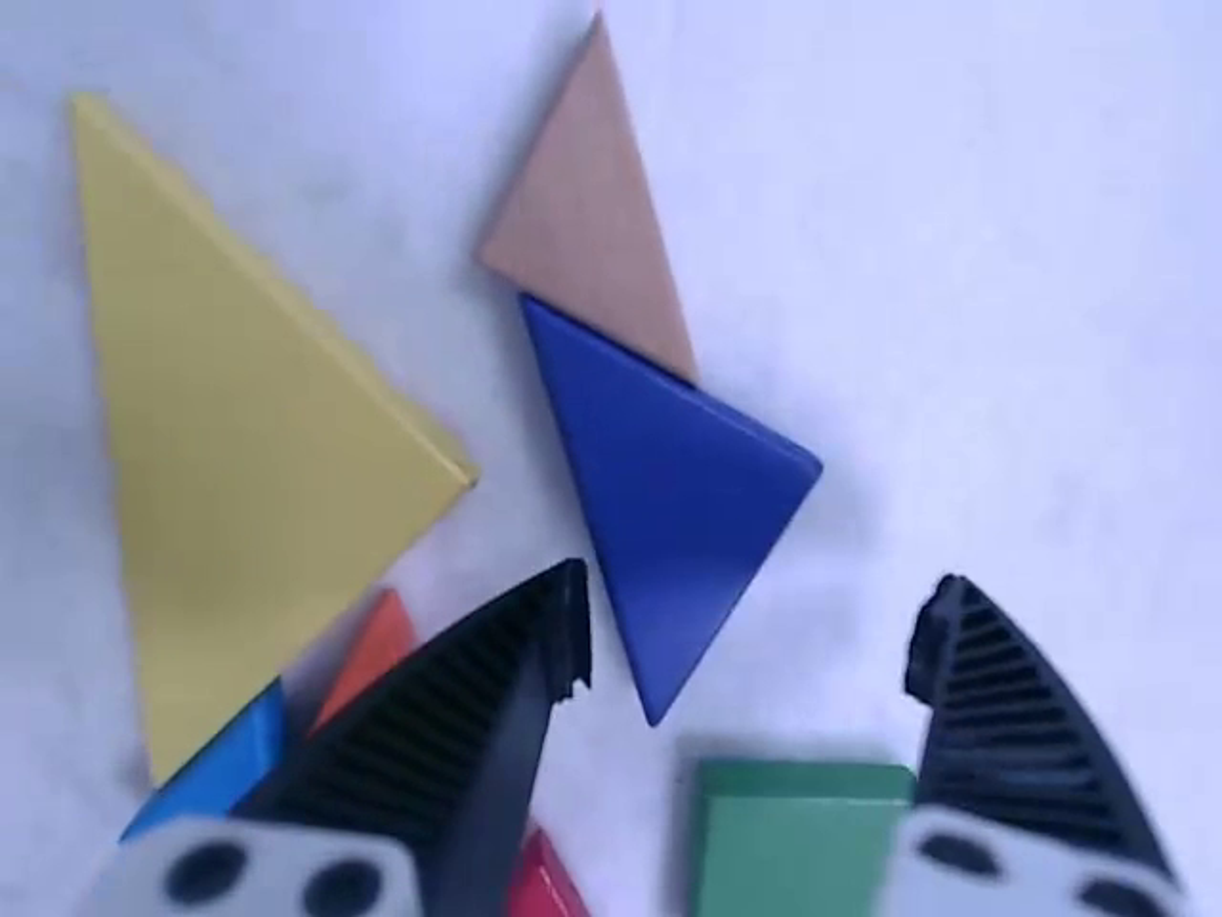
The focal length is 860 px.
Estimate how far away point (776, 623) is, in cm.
12.6
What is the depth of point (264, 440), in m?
0.113
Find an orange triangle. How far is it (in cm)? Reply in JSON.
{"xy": [388, 635], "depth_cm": 12.3}
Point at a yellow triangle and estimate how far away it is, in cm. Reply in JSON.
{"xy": [277, 472], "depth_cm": 11.4}
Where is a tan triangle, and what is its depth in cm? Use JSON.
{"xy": [575, 237], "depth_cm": 10.8}
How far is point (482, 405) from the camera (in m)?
0.115
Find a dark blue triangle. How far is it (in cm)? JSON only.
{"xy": [690, 488], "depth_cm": 11.6}
